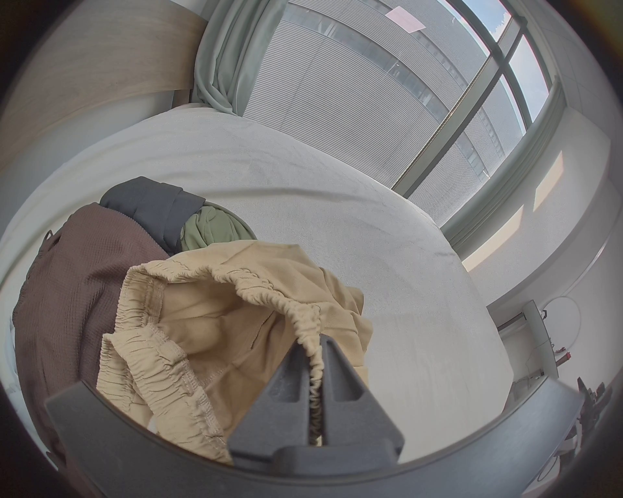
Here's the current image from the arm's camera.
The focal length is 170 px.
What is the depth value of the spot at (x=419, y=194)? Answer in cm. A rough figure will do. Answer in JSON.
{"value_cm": 124}
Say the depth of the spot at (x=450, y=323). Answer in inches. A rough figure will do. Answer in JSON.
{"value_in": 15}
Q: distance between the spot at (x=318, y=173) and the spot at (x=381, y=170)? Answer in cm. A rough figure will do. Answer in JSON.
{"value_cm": 88}
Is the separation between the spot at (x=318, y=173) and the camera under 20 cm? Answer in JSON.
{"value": false}
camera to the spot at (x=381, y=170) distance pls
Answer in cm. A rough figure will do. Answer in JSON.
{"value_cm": 120}
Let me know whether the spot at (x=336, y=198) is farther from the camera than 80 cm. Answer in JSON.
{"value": false}
